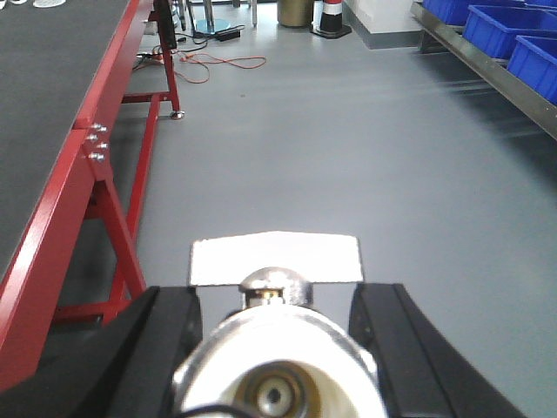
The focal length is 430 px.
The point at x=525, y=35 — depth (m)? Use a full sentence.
Seen from the camera, the point at x=525, y=35 lies at a depth of 1.98 m.
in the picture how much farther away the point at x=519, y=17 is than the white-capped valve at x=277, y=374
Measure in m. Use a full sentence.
The point at x=519, y=17 is farther from the camera than the white-capped valve at x=277, y=374 by 2.15 m.
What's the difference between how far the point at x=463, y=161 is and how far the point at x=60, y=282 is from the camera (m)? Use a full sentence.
Relative to the camera, the point at x=463, y=161 is deeper than the point at x=60, y=282 by 1.44 m.
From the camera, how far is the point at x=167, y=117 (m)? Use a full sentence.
The point at x=167, y=117 appears at a camera distance of 2.44 m.
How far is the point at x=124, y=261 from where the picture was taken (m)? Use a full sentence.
The point at x=124, y=261 has a depth from the camera of 1.15 m.
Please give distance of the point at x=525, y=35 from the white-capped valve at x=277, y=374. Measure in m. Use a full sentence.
The white-capped valve at x=277, y=374 lies at a distance from the point at x=525, y=35 of about 2.34 m.
